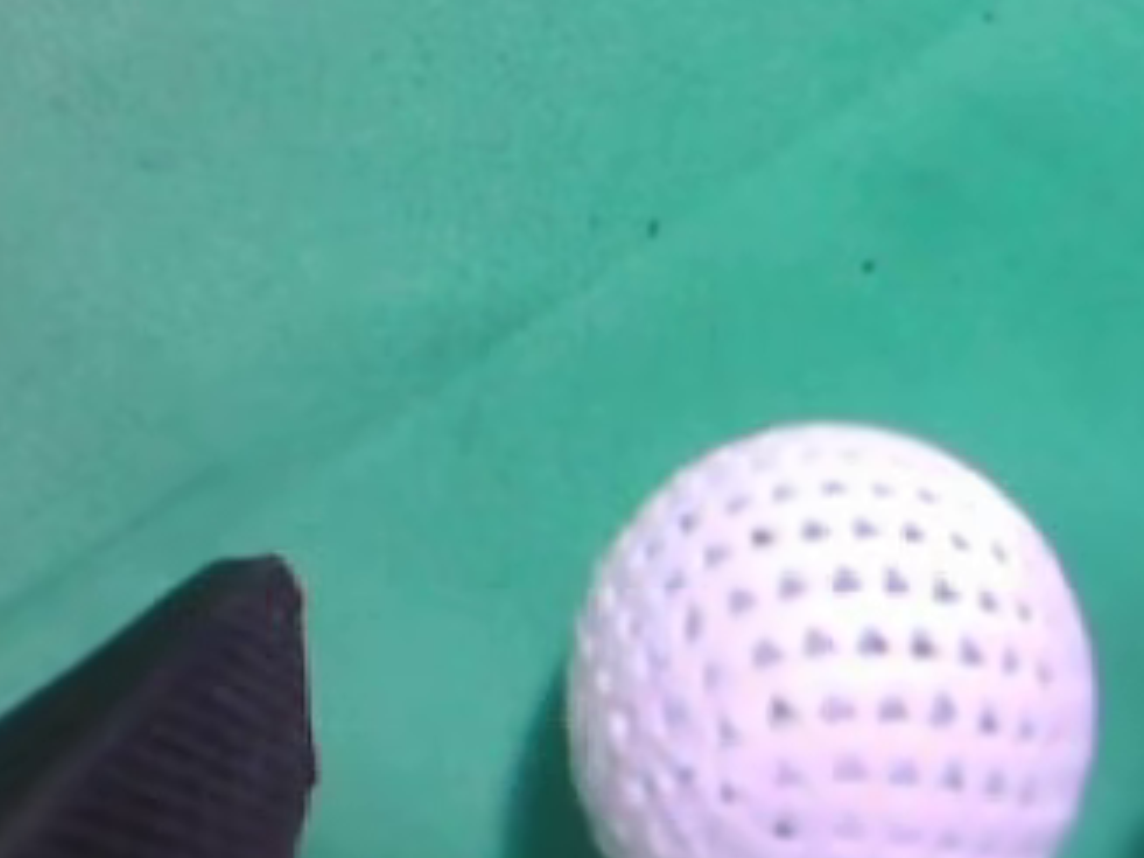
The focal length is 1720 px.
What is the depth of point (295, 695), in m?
0.11
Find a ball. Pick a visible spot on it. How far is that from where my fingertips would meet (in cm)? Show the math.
Where the fingertips would meet: pixel (858, 689), depth: about 12.0 cm
Ball: pixel (830, 698), depth: about 11.4 cm
Forward = object depth - fingertip depth = 11.4 - 12.0 = -0.6 cm
Right of the fingertips: about -0.2 cm
Down from the fingertips: about -0.1 cm
Straight-line distance = sqrt(forward^2 + right^2 + down^2) = sqrt((-0.6)^2 + (-0.2)^2 + (-0.1)^2) = 0.6 cm
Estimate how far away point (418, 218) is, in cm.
15.2
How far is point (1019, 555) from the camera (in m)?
0.12
